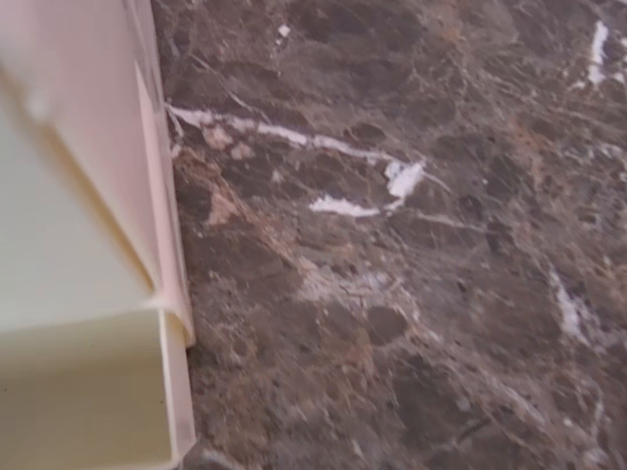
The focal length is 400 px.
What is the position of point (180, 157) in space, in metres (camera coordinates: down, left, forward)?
(-0.034, 0.063, 0.185)

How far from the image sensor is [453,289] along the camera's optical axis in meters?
0.187

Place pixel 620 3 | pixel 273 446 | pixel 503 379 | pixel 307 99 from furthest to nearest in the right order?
pixel 620 3
pixel 307 99
pixel 503 379
pixel 273 446

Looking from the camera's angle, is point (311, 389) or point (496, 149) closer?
point (311, 389)

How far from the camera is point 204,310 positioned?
16.2cm

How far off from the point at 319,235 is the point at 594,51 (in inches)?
7.10

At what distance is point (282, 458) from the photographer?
0.148 m

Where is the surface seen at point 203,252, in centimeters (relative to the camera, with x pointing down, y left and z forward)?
(0.7, 4.8, 17.1)

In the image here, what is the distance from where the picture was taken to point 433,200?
200mm

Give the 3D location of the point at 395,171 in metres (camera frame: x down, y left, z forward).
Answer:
(-0.026, -0.036, 0.201)

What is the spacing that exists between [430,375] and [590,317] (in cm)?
7.6

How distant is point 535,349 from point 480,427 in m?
0.040

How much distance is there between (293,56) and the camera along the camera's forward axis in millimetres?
216

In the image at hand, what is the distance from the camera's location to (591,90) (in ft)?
0.789

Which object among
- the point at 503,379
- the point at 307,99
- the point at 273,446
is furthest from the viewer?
the point at 307,99

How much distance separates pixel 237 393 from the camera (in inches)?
6.02

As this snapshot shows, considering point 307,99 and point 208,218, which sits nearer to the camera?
point 208,218

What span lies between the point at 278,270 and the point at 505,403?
0.342 ft

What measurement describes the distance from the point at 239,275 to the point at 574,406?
145 millimetres

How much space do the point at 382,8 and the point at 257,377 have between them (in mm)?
193

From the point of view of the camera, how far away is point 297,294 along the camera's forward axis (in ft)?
0.565

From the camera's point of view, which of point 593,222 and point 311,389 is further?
point 593,222

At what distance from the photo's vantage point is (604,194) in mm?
218
